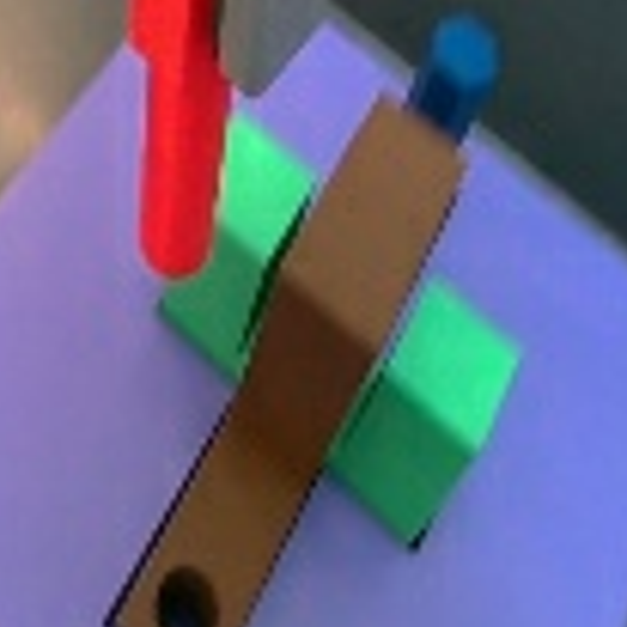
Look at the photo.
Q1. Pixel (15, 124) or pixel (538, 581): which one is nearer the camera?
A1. Pixel (538, 581).

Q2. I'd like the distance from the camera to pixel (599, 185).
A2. 46.0 cm.

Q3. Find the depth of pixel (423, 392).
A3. 27.7 cm.

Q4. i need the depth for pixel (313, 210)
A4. 25.9 cm.

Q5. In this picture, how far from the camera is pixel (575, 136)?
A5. 45.4 cm.

